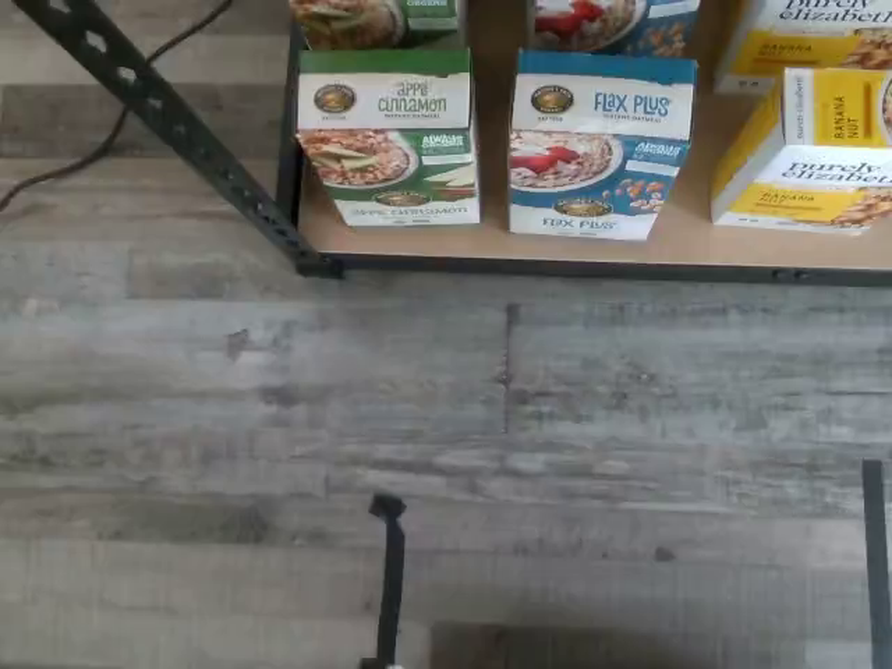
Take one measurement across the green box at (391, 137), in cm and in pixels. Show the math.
Physical size ≈ 12.7 cm
Opposite edges: (297, 140), (474, 135)
Size in pixels = √((474 - 297)² + (140 - 135)²) = 177 px
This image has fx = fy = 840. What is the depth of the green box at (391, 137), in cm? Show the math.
Depth = focal length × physical size / size in pixels = 840 × 12.7 / 177 = 60.3 cm
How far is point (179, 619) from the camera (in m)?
0.836
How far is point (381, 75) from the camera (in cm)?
59.9
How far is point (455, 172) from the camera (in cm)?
65.3
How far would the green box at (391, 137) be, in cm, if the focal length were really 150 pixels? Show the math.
Depth = focal length × physical size / size in pixels = 150 × 12.7 / 177 = 10.8 cm
